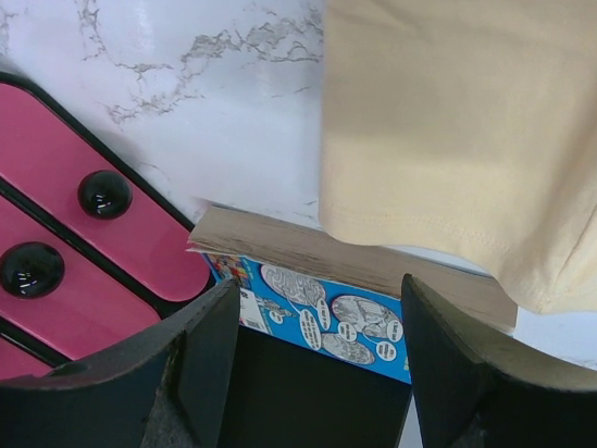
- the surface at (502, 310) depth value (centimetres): 21.6
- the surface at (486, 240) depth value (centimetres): 19.8
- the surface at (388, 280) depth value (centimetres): 23.5
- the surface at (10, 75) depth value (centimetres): 26.4
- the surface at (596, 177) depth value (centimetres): 15.0
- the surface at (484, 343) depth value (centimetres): 8.4
